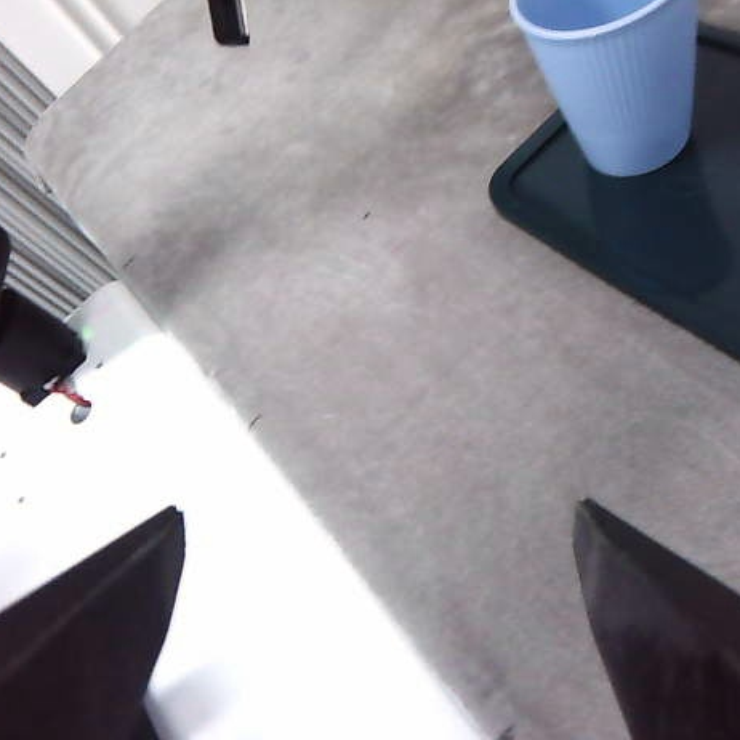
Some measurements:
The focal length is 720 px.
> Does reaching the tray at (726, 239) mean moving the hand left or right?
right
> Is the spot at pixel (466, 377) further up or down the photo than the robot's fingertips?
up
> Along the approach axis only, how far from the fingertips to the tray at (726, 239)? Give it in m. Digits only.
0.243
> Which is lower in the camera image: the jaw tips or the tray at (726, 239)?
the jaw tips
